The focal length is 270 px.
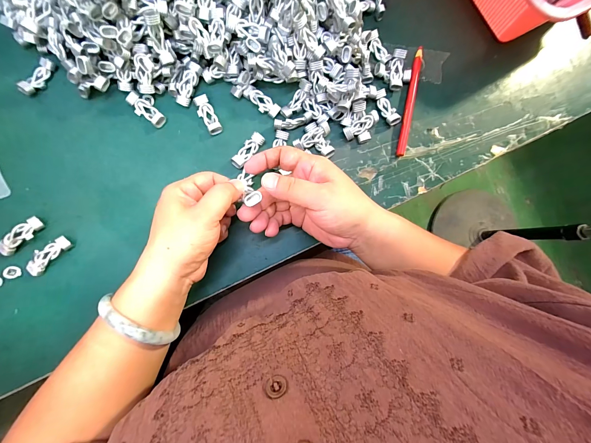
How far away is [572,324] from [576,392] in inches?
1.56

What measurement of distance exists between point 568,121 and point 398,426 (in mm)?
424

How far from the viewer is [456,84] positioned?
0.335 metres

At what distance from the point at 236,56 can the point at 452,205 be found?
1020 mm

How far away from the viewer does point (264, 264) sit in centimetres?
29.8

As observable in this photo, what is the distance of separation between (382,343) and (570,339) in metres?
0.097

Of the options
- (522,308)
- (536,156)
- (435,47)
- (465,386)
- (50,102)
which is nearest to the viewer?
(465,386)

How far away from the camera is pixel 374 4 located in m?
0.326

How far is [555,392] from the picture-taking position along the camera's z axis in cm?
12.6

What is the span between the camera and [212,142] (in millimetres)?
306

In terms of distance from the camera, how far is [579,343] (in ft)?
0.461

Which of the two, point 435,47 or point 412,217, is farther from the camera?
point 412,217

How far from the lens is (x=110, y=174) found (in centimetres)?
29.3

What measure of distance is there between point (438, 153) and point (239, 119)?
0.789 ft

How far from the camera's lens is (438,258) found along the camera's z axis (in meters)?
0.258

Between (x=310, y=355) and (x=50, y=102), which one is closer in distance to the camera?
(x=310, y=355)

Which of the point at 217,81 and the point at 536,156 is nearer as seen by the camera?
the point at 217,81

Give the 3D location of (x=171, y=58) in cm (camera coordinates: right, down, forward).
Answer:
(-13.1, -17.3, 28.4)

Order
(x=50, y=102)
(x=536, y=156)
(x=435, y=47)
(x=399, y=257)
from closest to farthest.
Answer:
1. (x=399, y=257)
2. (x=50, y=102)
3. (x=435, y=47)
4. (x=536, y=156)

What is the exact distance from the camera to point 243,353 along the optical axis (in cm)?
18.0

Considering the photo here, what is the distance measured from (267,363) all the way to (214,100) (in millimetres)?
280

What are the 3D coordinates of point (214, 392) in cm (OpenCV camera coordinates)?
(-4.8, 10.2, 16.0)

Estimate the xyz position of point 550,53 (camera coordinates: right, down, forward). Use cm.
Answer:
(35.6, -23.4, 37.6)
